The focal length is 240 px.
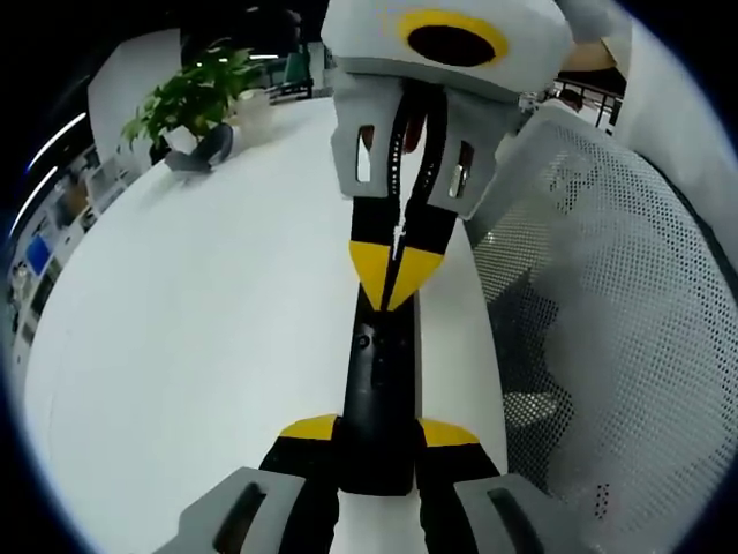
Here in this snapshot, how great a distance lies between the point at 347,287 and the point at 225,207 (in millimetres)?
233

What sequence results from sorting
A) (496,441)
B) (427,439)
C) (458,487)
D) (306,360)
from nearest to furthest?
(458,487) < (427,439) < (496,441) < (306,360)

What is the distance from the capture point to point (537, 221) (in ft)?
0.585

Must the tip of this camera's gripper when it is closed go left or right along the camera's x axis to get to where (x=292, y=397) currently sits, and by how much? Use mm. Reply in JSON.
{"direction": "left", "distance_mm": 53}

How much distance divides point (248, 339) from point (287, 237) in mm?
112

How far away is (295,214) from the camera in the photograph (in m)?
0.249

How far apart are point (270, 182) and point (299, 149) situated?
14.2cm

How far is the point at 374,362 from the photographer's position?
5.69 inches

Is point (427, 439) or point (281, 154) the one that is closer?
point (427, 439)

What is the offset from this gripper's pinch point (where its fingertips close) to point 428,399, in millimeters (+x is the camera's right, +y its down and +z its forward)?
(31, 13, 14)

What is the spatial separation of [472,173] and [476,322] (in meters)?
0.108

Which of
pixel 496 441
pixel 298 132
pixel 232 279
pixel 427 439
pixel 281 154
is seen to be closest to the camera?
pixel 427 439

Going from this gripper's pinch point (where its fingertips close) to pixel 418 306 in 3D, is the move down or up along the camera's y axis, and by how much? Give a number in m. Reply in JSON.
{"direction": "up", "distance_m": 0.042}

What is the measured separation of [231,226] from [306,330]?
178 mm

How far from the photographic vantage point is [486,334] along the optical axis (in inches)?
6.48

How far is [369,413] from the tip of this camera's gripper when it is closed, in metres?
0.017

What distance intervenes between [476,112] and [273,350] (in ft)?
0.604

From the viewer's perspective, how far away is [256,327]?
0.542ft

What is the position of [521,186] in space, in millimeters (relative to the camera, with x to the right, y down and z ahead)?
(137, -106, 193)

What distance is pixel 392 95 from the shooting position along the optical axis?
8.0 centimetres

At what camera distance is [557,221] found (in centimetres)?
15.8

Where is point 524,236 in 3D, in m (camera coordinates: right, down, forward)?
(0.131, -0.055, 0.193)

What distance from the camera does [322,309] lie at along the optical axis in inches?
6.91

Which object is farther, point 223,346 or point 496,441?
point 223,346

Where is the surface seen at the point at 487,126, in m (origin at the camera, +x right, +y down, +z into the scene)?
(0.049, -0.078, 0.085)

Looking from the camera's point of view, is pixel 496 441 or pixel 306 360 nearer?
pixel 496 441

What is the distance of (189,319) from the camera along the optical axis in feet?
0.542
